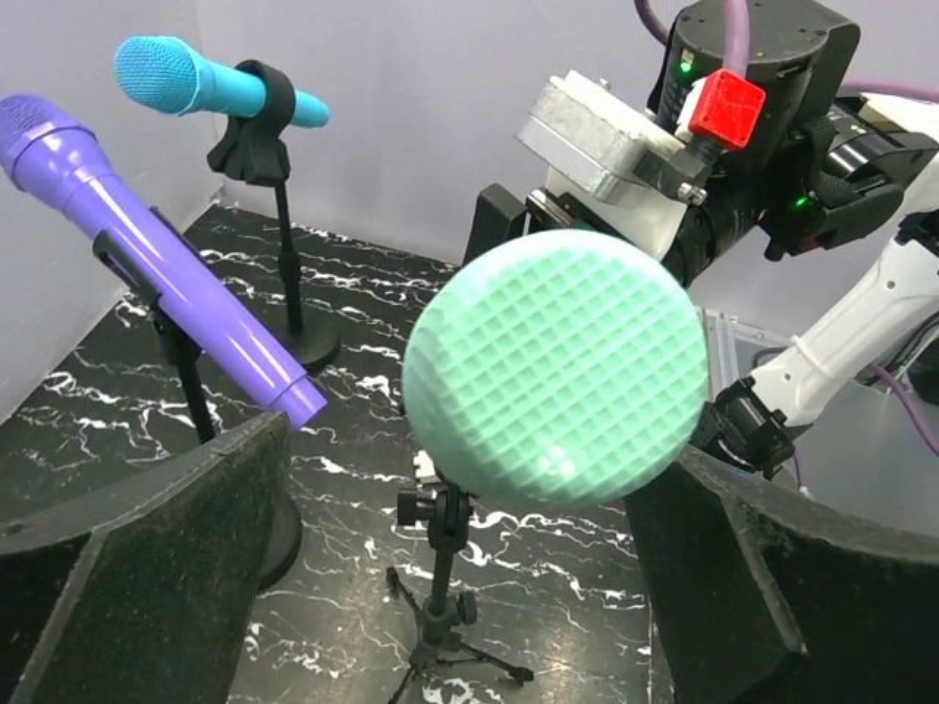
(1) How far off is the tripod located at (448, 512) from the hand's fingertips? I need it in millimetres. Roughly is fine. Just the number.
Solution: 208
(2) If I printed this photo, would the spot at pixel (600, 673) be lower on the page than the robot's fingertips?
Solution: yes
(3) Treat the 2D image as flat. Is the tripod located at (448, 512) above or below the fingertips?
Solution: below
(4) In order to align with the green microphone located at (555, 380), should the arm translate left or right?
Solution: right
